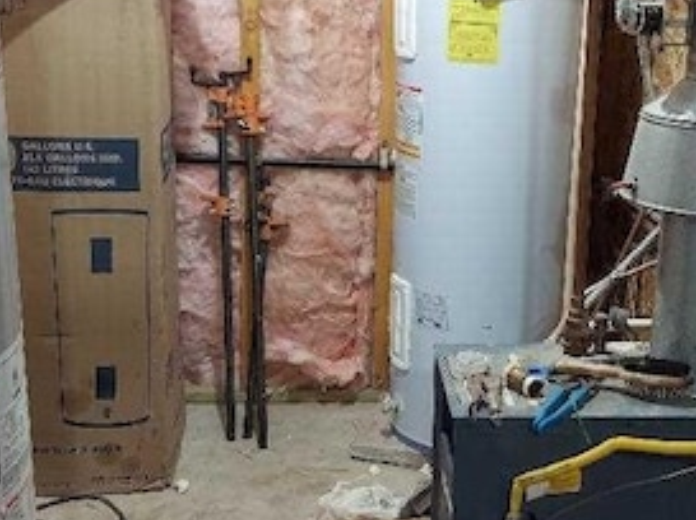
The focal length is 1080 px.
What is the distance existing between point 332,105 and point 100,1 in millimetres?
839

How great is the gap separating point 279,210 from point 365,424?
720mm

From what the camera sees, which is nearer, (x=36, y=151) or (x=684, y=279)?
(x=684, y=279)

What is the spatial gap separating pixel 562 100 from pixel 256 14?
0.97 m

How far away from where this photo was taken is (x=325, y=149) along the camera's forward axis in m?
3.36

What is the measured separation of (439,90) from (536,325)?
2.27ft

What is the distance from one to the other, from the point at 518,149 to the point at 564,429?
1.30 m

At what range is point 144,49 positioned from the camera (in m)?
2.76

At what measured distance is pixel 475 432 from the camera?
1672 mm

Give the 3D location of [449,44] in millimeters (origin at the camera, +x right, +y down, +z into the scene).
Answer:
(265, -557, 2790)

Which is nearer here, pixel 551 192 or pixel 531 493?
pixel 531 493

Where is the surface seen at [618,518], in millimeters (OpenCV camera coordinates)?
(431, 413, 1706)

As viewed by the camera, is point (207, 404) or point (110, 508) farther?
point (207, 404)

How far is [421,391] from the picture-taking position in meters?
3.11

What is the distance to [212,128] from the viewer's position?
3.26 metres

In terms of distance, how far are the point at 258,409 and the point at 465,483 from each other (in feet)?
5.21

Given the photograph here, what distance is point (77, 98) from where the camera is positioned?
9.09 feet

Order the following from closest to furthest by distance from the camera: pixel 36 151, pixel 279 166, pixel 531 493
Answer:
pixel 531 493, pixel 36 151, pixel 279 166

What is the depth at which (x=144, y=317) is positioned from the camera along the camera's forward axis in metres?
2.91

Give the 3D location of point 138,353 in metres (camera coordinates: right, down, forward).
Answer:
(-0.55, 0.25, 2.92)

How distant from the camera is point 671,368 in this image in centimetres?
173

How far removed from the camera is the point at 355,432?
10.9 ft

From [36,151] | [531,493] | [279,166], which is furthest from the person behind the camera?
[279,166]
